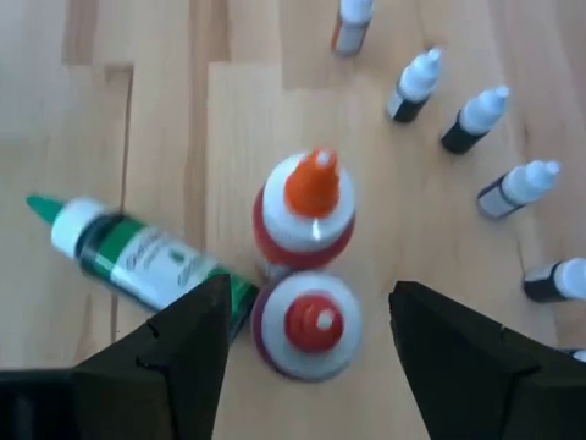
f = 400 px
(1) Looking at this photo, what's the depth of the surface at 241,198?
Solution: ~8.3 inches
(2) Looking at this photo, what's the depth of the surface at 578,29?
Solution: ~10.1 inches
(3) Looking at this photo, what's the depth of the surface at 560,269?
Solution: ~7.3 inches
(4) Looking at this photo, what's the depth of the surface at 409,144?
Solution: ~8.9 inches
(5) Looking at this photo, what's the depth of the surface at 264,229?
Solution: ~4.9 inches
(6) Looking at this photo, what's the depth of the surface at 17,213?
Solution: ~7.9 inches
